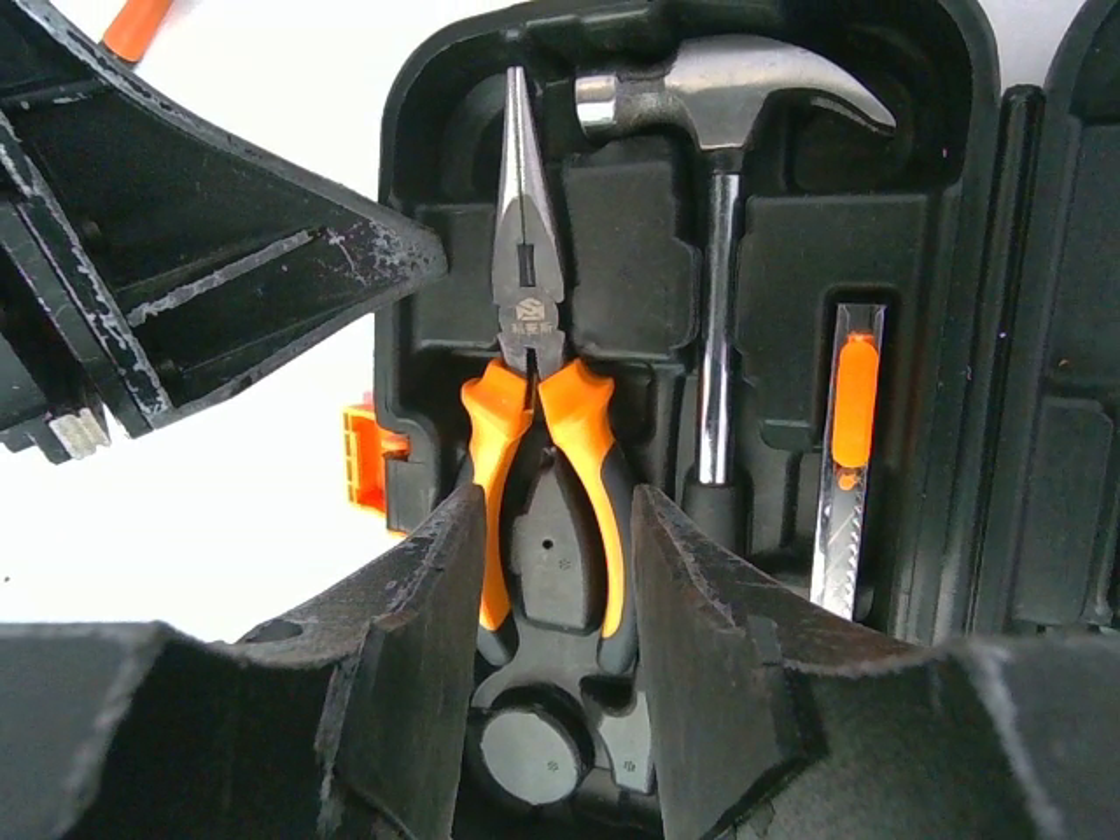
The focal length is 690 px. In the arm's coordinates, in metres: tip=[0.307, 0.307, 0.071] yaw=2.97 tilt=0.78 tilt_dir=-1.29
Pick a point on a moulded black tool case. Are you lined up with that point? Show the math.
Moulded black tool case: at (970, 223)
Where the gripper would land if it went straight down: (604, 461)
Offset right in the image: about 0.077 m
Offset up in the image: about 0.058 m
Image right, in the arm's axes = (cos(yaw), sin(yaw)) = (cos(2.97), sin(2.97)) = (-0.985, 0.171)
Image up, in the arm's axes = (-sin(yaw), cos(yaw)) = (-0.171, -0.985)
Move = offset right * image right + offset up * image up = 0.077 * (-0.985, 0.171) + 0.058 * (-0.171, -0.985) = (-0.086, -0.044) m
Target = tip + move = (0.307, 0.307) + (-0.086, -0.044) = (0.221, 0.263) m
Distance to move = sqrt((-0.086)^2 + (-0.044)^2) = 0.097 m
Lined up (within 0.02 m)? 0.097 >= 0.02, so no
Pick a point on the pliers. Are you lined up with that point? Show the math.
Pliers: at (534, 371)
Where the gripper would land if it went straight down: (604, 461)
Offset right in the image: about -0.021 m
Offset up in the image: about 0.022 m
Image right, in the arm's axes = (cos(yaw), sin(yaw)) = (cos(2.97), sin(2.97)) = (-0.985, 0.171)
Image up, in the arm's axes = (-sin(yaw), cos(yaw)) = (-0.171, -0.985)
Move = offset right * image right + offset up * image up = -0.021 * (-0.985, 0.171) + 0.022 * (-0.171, -0.985) = (0.017, -0.025) m
Target = tip + move = (0.307, 0.307) + (0.017, -0.025) = (0.324, 0.282) m
Distance to move = sqrt(0.017^2 + (-0.025)^2) = 0.030 m
Lined up (within 0.02 m)? 0.030 >= 0.02, so no
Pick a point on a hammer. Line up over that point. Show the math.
Hammer: at (713, 91)
Where the gripper would land if it went straight down: (604, 461)
Offset right in the image: about 0.023 m
Offset up in the image: about 0.088 m
Image right, in the arm's axes = (cos(yaw), sin(yaw)) = (cos(2.97), sin(2.97)) = (-0.985, 0.171)
Image up, in the arm's axes = (-sin(yaw), cos(yaw)) = (-0.171, -0.985)
Move = offset right * image right + offset up * image up = 0.023 * (-0.985, 0.171) + 0.088 * (-0.171, -0.985) = (-0.038, -0.083) m
Target = tip + move = (0.307, 0.307) + (-0.038, -0.083) = (0.269, 0.224) m
Distance to move = sqrt((-0.038)^2 + (-0.083)^2) = 0.091 m
Lined up before the move (within 0.02 m)? 0.091 >= 0.02, so no
